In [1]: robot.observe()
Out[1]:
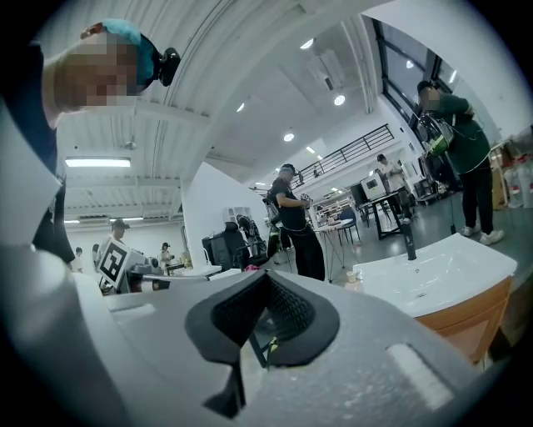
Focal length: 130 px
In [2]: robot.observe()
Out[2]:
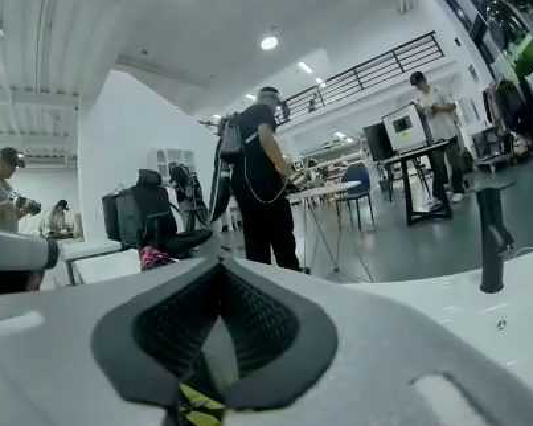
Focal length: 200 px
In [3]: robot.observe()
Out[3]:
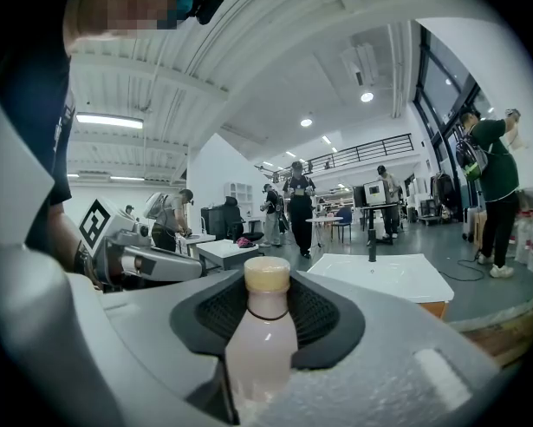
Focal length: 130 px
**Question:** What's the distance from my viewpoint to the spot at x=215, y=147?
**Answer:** 3.55 m

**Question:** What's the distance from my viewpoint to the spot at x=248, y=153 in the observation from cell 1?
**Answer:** 6.82 m

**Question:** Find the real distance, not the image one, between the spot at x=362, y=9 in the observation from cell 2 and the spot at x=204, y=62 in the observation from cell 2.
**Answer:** 5.25 m

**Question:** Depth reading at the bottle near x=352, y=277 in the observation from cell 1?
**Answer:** 0.36 m

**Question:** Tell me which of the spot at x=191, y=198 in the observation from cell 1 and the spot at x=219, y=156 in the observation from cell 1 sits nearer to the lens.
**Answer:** the spot at x=191, y=198 in the observation from cell 1

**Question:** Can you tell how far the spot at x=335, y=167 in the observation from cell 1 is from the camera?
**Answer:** 5.27 m

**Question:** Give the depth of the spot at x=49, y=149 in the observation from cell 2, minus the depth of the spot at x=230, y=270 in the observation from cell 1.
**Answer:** 1.29 m

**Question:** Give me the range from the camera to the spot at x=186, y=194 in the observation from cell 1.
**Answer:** 2.42 m

